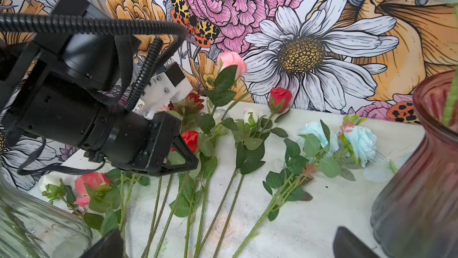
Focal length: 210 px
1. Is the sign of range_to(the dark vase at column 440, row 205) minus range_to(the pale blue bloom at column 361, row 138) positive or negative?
Negative
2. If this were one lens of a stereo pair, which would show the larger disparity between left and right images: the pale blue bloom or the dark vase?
The dark vase
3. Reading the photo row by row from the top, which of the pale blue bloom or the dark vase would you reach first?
The pale blue bloom
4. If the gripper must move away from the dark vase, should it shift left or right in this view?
Left
